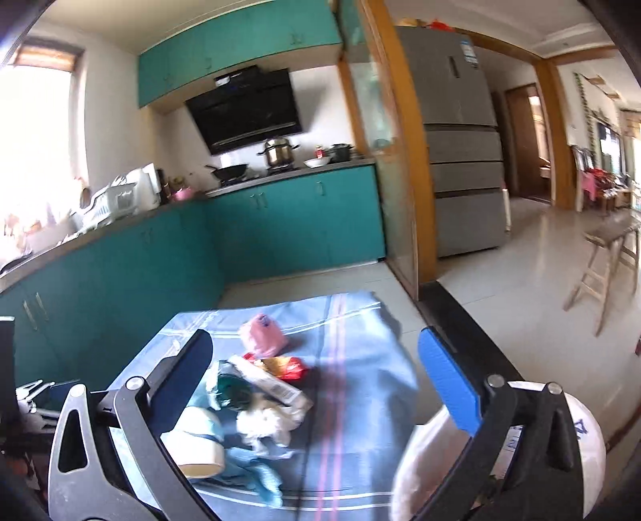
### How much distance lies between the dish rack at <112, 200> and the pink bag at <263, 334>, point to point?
The distance is about 3 feet.

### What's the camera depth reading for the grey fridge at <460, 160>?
5 feet from the camera.

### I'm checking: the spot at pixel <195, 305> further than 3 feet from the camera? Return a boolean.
True

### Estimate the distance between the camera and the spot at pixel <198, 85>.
It's about 5 feet away.

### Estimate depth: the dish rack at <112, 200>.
That's 3 feet.

